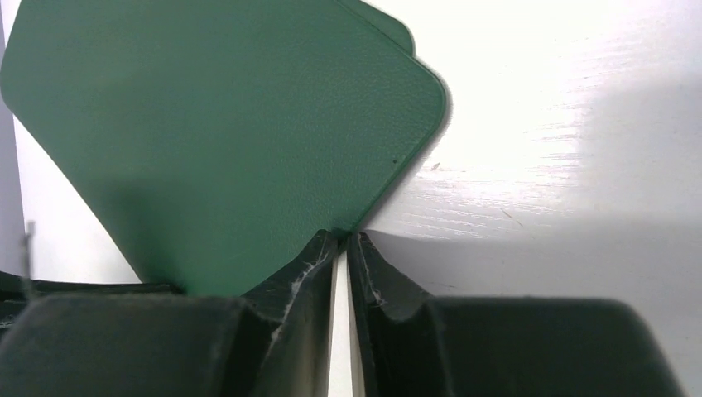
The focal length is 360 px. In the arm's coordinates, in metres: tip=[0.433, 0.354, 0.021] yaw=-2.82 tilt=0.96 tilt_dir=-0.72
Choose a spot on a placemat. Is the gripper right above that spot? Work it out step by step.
Placemat: at (207, 123)
Going straight down, the gripper lands at: (347, 239)
Error right in the image: about -0.094 m
Error up in the image: about 0.054 m
Image right, in the arm's axes = (cos(yaw), sin(yaw)) = (cos(-2.82), sin(-2.82)) = (-0.949, -0.316)
Image up, in the arm's axes = (-sin(yaw), cos(yaw)) = (0.316, -0.949)
Move = error right * image right + error up * image up = -0.094 * (-0.949, -0.316) + 0.054 * (0.316, -0.949) = (0.106, -0.022) m
Goal = tip + move = (0.433, 0.354) + (0.106, -0.022) = (0.539, 0.332) m
Distance to move = sqrt(0.106^2 + (-0.022)^2) = 0.108 m
Lined up (within 0.02 m)? 0.108 >= 0.02, so no
